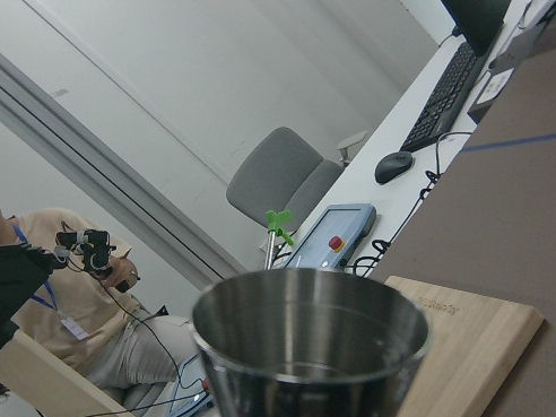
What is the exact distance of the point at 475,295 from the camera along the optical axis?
553mm

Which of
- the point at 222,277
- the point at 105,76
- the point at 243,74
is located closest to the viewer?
the point at 222,277

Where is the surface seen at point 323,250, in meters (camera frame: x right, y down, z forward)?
(0.101, 0.093, 1.172)

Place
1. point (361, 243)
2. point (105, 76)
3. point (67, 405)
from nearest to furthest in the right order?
point (361, 243) < point (67, 405) < point (105, 76)

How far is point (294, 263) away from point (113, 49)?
1.80m

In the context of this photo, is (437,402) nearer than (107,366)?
Yes

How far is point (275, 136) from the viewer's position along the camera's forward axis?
2.23 meters

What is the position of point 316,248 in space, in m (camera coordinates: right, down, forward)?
(0.089, 0.091, 1.212)

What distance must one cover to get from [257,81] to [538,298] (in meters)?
2.46

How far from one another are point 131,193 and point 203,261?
125mm

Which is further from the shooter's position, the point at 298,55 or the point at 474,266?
the point at 298,55

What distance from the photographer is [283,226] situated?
1.40 metres

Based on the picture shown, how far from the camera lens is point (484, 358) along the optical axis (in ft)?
1.59

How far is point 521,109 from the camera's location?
0.80 m

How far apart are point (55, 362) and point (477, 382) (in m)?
1.05

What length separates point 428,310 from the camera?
0.59m

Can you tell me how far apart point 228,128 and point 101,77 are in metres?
0.68

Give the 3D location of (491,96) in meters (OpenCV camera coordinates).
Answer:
(0.392, -0.207, 0.985)

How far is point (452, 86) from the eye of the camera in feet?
4.32

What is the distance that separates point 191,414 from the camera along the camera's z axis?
1099 millimetres

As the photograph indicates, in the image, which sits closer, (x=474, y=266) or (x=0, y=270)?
(x=474, y=266)

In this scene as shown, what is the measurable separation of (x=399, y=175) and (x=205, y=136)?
5.382ft

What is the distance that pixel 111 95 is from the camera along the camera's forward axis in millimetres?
2540
